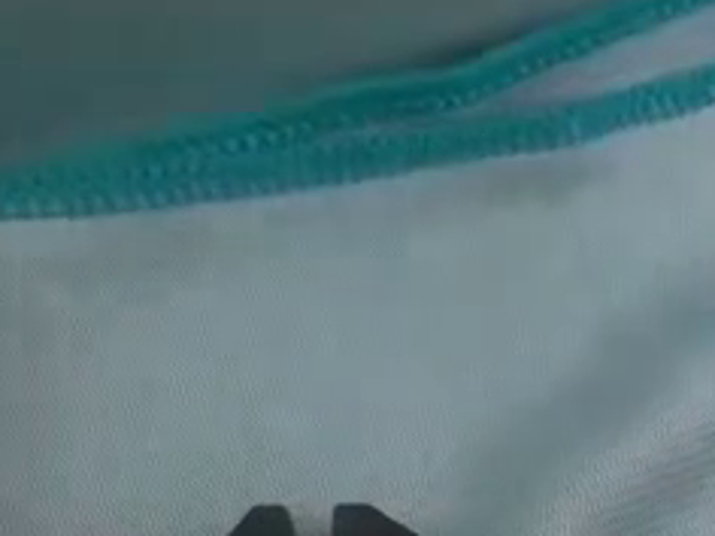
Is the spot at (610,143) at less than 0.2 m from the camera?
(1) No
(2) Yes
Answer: 2
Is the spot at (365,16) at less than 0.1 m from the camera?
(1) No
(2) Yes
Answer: 1
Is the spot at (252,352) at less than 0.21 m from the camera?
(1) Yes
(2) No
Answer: 1
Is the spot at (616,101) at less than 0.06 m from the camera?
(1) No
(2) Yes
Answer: 1
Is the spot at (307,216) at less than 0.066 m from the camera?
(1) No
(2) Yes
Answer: 1
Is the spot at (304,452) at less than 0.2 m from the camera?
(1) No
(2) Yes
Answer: 2
